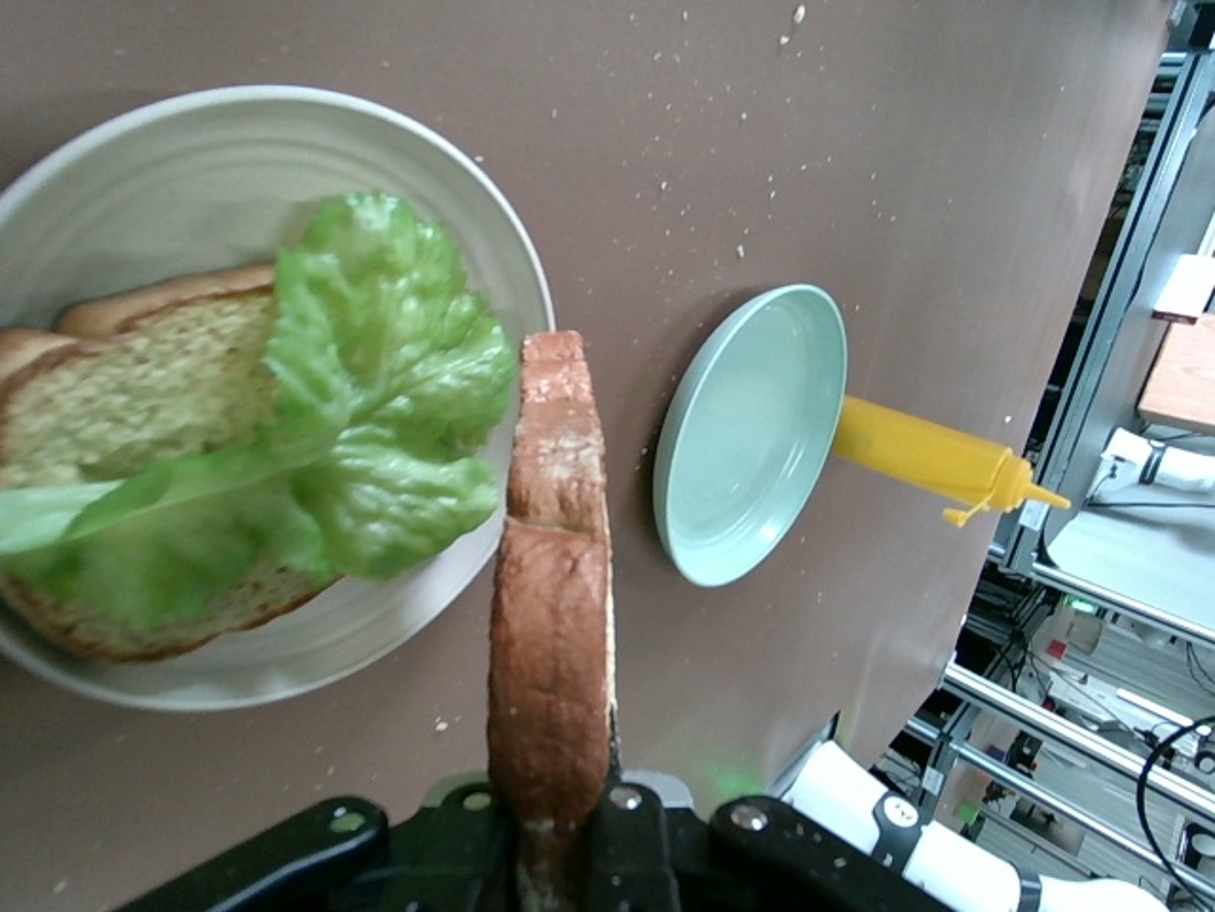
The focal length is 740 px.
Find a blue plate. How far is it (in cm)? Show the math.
Pixel: (748, 428)
Endpoints: (689, 579), (806, 286)
Size in the image = √((806 - 689)² + (579 - 286)²) = 315 px
Physical size ≈ 19.6 cm
Distance = focal length · physical size / size in the image = 740 · 19.6 / 315 = 46.0 cm
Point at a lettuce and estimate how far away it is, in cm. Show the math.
Pixel: (393, 365)
Endpoints: (121, 615), (478, 295)
Size in the image = √((478 - 121)² + (615 - 295)²) = 479 px
Physical size ≈ 15.2 cm
Distance = focal length · physical size / size in the image = 740 · 15.2 / 479 = 23.5 cm
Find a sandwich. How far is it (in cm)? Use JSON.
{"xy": [230, 441], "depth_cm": 21.5}
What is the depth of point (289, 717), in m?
0.299
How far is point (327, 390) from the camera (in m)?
0.213
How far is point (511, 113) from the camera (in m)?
0.280
